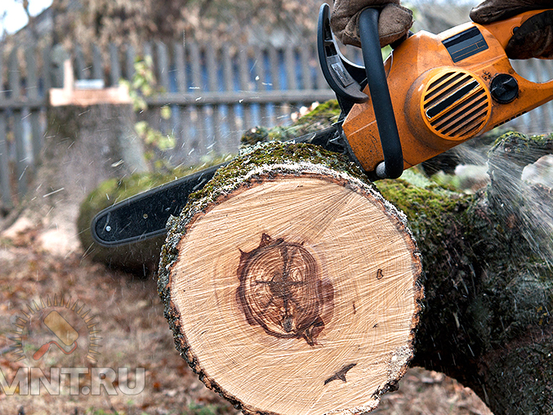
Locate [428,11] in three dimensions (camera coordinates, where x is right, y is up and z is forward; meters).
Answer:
(3.06, 3.96, 9.28)

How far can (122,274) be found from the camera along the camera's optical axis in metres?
4.08

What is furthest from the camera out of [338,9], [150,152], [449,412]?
[150,152]

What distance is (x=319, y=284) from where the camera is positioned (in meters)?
1.37

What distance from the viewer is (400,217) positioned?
1362 mm

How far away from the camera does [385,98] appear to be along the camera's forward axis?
59.4 inches

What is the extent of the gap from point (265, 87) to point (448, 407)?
4.43m

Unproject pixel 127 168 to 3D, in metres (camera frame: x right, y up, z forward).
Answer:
(-1.56, 0.41, 4.76)

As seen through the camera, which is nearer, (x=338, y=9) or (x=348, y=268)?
(x=348, y=268)

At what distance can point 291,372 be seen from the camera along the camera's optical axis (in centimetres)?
139

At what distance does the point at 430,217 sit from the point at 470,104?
52 centimetres

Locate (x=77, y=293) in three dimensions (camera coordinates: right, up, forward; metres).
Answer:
(-1.69, -0.73, 3.87)

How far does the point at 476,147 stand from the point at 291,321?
1.70 m

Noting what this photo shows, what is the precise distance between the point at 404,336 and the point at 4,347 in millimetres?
2866

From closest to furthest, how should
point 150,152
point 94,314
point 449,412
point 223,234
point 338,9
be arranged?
1. point 223,234
2. point 338,9
3. point 449,412
4. point 94,314
5. point 150,152

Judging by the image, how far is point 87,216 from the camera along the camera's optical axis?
391 centimetres

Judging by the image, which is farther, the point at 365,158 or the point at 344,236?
the point at 365,158

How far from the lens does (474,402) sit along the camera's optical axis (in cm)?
275

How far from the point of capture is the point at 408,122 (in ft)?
5.42

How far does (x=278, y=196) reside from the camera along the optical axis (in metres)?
1.35

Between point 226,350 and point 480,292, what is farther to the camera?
point 480,292

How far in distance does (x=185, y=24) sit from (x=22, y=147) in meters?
3.87

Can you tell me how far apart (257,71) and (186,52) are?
985 mm
